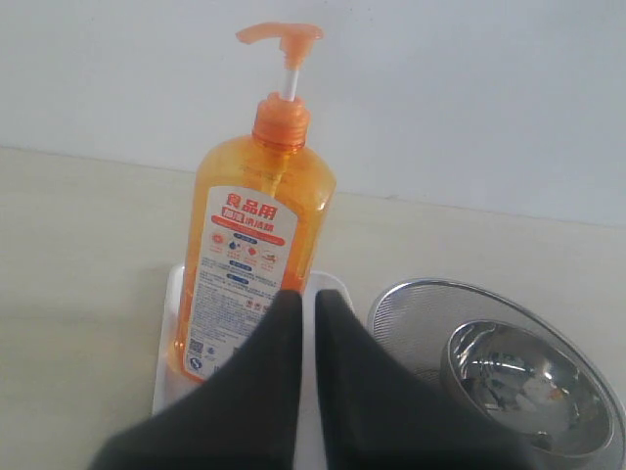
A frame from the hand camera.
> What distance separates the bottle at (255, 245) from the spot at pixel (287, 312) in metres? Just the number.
0.223
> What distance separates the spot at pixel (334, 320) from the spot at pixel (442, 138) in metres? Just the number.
0.701
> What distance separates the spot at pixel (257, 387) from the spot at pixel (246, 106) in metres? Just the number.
0.615
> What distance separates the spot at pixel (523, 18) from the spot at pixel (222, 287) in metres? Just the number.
0.573
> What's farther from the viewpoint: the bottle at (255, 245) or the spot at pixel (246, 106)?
spot at pixel (246, 106)
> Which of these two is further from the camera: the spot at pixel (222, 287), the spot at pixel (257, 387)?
spot at pixel (222, 287)
